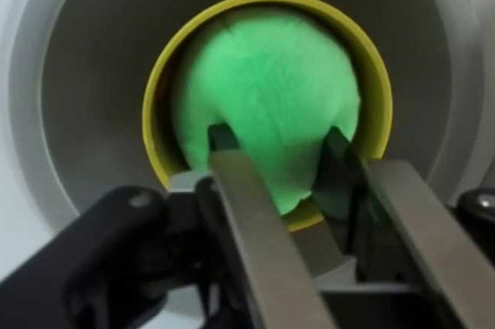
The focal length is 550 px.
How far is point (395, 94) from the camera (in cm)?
19.2
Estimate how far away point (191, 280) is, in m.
0.121
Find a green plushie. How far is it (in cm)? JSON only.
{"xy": [265, 81], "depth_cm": 16.1}
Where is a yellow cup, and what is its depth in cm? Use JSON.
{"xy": [168, 162], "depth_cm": 17.7}
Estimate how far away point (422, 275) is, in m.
0.097
